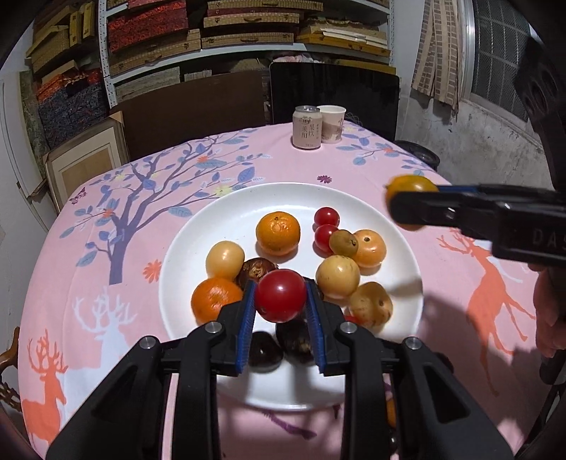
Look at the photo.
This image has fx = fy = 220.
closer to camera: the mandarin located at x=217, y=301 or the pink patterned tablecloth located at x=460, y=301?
The mandarin
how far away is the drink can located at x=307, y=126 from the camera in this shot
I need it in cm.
Approx. 41.7 cm
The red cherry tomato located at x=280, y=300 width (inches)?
Approx. 1.1 in
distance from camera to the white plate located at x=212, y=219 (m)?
Approx. 0.253 m
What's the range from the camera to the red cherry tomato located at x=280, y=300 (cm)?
Approx. 10.3 cm
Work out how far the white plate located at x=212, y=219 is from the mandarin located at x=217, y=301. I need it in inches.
Approx. 4.8 in
